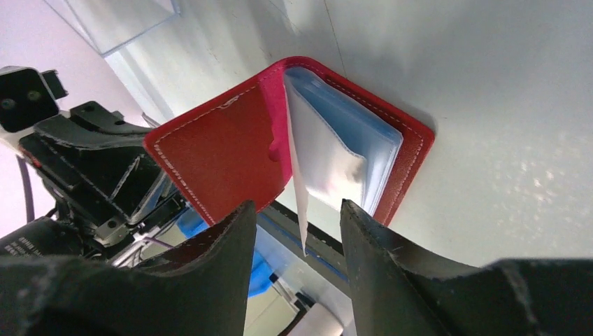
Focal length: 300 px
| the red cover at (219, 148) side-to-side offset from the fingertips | Left by 4.2 centimetres. |
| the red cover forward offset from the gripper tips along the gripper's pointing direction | 2.8 centimetres. |
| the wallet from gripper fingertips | 4.4 centimetres. |
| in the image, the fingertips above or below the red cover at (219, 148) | Below. |
